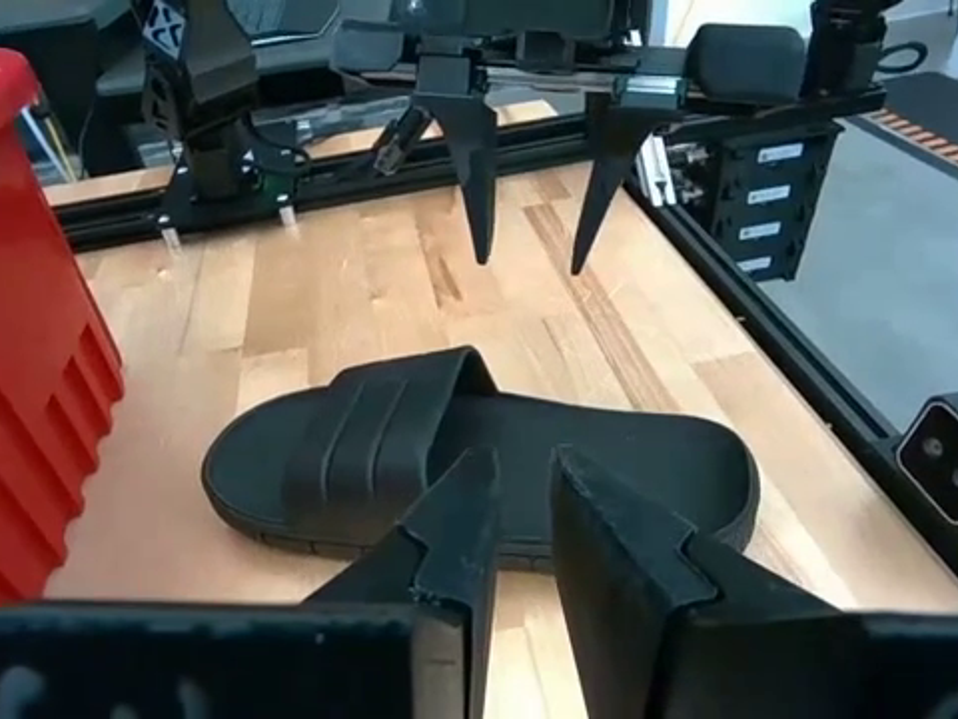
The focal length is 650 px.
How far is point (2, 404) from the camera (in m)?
0.299
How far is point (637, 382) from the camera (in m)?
0.393
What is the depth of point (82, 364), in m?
0.383
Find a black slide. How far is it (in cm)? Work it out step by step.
Position in the image: (332, 456)
Edge pixels: (216, 440), (756, 475)
Size in the image = √((756 − 216)² + (475 − 440)²) = 541 px
Physical size ≈ 26.6 cm
Distance = focal length × physical size / size in the image = 650 × 26.6 / 541 = 32.0 cm
